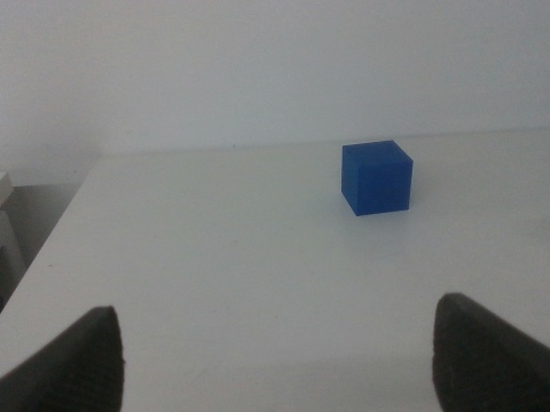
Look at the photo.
| depth separation the spot at pixel (219,247) to the spot at pixel (54,79) | 131 mm |
| the spot at pixel (213,365) vs the spot at pixel (424,172) closest | the spot at pixel (213,365) |
| farther-by the spot at pixel (371,388) vs the spot at pixel (464,340) | 203 mm |
| camera depth of the spot at pixel (220,50) | 567 mm |
